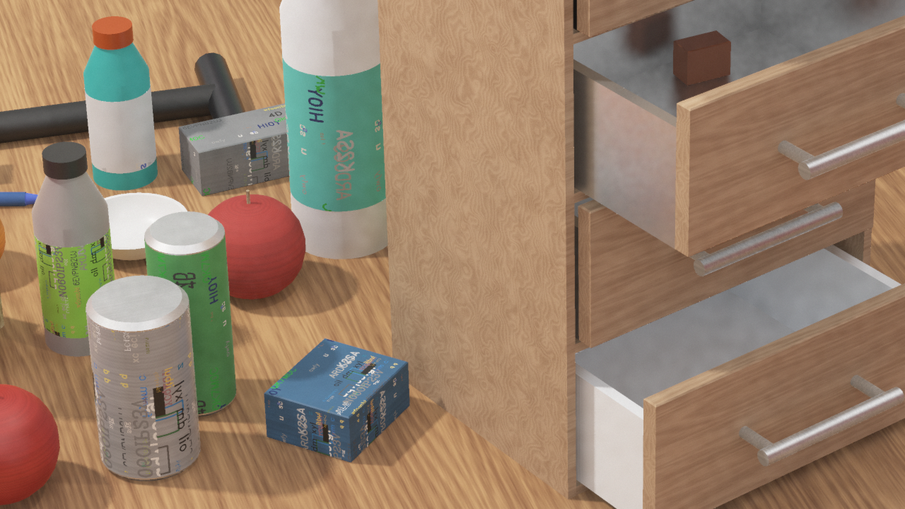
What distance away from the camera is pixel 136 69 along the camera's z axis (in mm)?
2343

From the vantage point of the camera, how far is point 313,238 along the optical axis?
228.5cm

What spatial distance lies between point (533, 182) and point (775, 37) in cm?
24.2

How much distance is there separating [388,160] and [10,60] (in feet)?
2.007

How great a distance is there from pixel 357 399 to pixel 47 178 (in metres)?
0.269

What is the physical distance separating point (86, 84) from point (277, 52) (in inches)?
10.36

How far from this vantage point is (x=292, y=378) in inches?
81.99

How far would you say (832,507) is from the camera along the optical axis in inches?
78.81

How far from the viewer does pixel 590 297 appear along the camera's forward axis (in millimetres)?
1936

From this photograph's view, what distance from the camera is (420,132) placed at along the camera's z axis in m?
2.019

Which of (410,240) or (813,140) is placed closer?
(813,140)

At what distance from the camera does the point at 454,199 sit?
6.599ft

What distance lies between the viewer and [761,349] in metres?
1.968

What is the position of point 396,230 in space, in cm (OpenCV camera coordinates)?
(-3.7, -1.6, 208.5)

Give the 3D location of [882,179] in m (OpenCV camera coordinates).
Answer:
(0.325, -0.056, 2.367)

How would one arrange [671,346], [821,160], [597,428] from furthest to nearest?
[671,346] > [597,428] > [821,160]

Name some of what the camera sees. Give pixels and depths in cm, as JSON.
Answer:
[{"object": "hammer", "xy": [165, 105], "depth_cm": 245.9}, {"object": "bottle", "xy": [70, 246], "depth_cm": 213.5}]

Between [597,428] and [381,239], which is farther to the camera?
[381,239]
